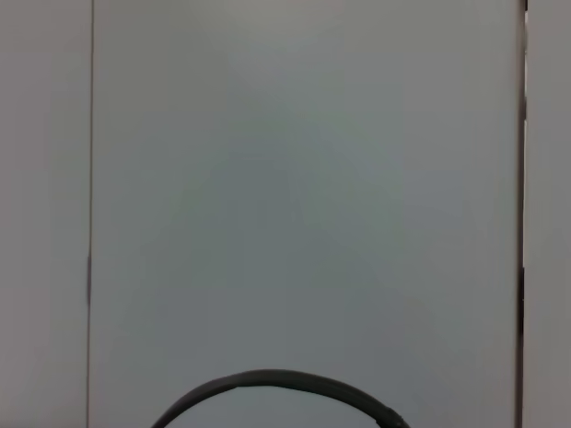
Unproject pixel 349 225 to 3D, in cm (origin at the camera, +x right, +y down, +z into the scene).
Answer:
(4.8, 0.8, 41.2)

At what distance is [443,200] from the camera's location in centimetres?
37.6

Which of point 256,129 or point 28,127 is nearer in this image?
point 256,129

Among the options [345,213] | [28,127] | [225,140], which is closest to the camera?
[345,213]

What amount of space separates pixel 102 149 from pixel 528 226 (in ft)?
1.266

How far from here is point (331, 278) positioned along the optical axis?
16.52 inches

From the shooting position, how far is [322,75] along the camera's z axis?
42.5cm

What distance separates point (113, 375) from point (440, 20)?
1.378ft

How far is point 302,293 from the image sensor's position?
0.432 m

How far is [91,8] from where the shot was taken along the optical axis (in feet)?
1.791

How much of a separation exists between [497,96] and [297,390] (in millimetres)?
259

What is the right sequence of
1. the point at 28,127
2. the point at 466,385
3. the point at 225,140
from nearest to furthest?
the point at 466,385
the point at 225,140
the point at 28,127

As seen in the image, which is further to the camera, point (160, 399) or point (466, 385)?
point (160, 399)

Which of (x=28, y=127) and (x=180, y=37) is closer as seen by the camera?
(x=180, y=37)

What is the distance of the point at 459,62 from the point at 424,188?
0.086 m

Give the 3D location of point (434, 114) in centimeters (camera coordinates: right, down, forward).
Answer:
(10.1, -6.8, 38.0)

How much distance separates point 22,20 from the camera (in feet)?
1.911

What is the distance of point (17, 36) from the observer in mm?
586

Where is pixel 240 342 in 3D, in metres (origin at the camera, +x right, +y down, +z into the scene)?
(-0.037, 0.107, 0.461)

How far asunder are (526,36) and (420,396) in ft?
0.807

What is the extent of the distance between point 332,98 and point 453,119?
3.66 inches

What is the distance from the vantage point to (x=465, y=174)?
1.212 ft

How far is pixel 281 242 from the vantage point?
0.442 meters
